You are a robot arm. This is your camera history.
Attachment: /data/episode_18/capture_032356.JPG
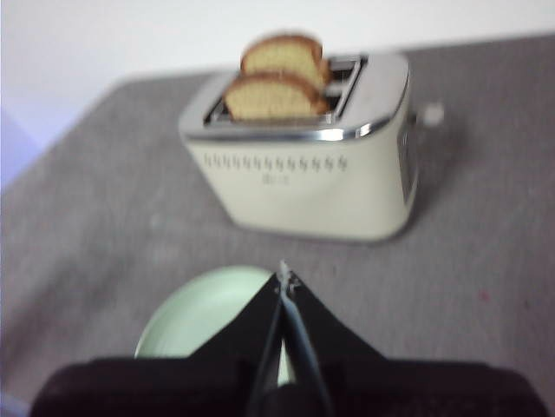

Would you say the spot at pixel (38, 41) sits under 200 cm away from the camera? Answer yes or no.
Yes
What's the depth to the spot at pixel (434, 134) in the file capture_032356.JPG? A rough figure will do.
The depth is 57 cm.
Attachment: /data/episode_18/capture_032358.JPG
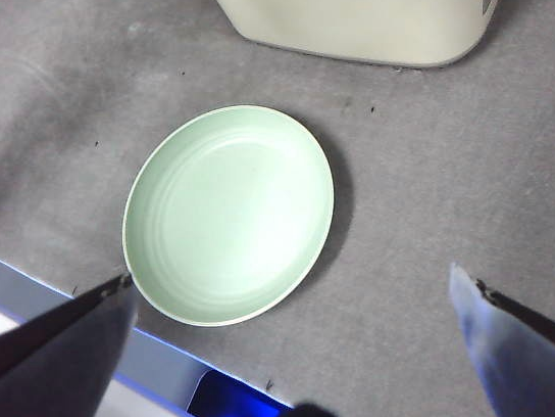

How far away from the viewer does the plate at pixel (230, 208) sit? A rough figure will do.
It's 42 cm away.
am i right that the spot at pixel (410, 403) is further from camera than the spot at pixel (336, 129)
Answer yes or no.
No
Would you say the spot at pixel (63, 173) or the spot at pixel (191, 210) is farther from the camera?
My answer is the spot at pixel (63, 173).
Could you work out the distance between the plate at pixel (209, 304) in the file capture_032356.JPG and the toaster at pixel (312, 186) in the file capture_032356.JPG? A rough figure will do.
~20 cm
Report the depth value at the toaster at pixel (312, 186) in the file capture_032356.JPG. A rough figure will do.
Approximately 41 cm.
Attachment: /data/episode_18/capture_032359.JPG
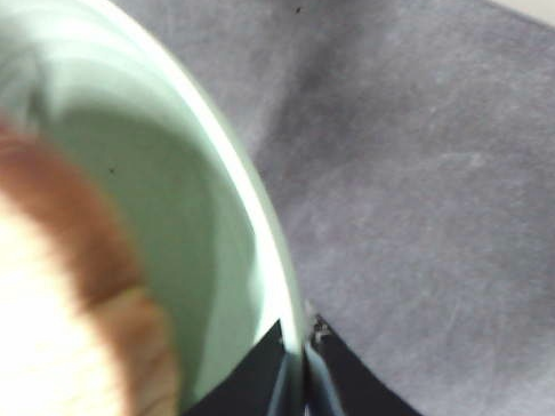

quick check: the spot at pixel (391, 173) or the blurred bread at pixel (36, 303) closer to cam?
I'd say the blurred bread at pixel (36, 303).
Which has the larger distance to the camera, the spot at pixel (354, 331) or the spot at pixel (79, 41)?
That would be the spot at pixel (354, 331).
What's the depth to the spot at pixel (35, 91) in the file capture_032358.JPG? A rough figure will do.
The spot at pixel (35, 91) in the file capture_032358.JPG sits about 57 cm away.
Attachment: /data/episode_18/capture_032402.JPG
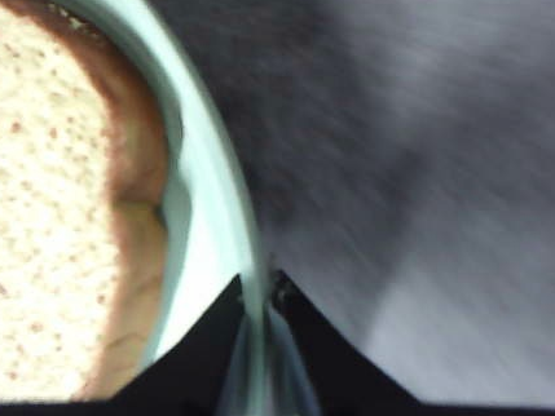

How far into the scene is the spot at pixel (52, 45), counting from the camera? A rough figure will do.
Around 14 cm.
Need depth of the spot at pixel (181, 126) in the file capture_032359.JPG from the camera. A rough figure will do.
16 cm.
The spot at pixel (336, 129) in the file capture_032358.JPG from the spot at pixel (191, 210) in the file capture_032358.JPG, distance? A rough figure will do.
Close to 15 cm.
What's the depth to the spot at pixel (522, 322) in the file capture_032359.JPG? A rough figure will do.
It's about 25 cm away.
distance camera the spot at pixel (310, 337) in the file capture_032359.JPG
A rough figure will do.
Maybe 12 cm.
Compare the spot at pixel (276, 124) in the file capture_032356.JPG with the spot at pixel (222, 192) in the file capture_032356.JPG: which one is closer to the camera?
The spot at pixel (276, 124) in the file capture_032356.JPG.
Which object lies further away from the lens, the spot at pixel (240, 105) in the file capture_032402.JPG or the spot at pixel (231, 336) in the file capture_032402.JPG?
Looks like the spot at pixel (240, 105) in the file capture_032402.JPG.
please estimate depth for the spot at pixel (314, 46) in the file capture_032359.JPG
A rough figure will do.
It's about 33 cm away.
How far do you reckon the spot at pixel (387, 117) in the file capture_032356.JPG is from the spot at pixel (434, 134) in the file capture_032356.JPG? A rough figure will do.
Somewhere around 26 cm.
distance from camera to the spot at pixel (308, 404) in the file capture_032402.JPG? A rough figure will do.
8 cm.
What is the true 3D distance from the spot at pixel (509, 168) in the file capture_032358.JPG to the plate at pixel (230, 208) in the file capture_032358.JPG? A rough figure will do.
roughly 24 cm
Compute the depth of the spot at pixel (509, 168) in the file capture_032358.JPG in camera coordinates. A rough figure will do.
35 cm from the camera.
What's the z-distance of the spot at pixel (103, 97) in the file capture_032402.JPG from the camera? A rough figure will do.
14 cm, roughly.
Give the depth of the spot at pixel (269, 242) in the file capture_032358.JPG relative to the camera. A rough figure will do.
I'd estimate 39 cm.
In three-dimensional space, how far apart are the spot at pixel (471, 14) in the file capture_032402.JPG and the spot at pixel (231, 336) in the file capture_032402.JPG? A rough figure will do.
Straight line: 8 cm.
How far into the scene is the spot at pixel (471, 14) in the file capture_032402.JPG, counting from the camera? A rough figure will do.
12 cm.
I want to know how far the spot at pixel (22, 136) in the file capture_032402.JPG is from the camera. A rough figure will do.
Estimated at 15 cm.
